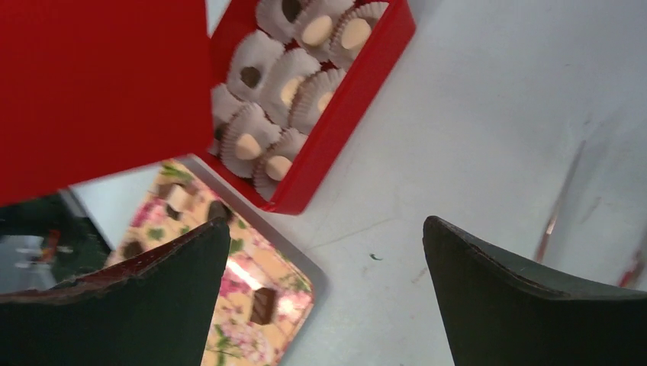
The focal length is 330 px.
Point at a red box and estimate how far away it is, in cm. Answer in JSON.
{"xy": [383, 49], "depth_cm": 31.2}
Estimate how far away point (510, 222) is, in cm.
27.6
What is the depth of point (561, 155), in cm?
26.8
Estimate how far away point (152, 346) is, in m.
0.085
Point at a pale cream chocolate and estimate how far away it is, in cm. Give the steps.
Location: (317, 32)
Opposite edges: (305, 43), (330, 18)
Size in the image = √((330 − 305)² + (43 − 18)²) = 35 px
Real size ≈ 4.0 cm
Depth = focal length × real size / size in the image = 330 × 4.0 / 35 = 37.7 cm
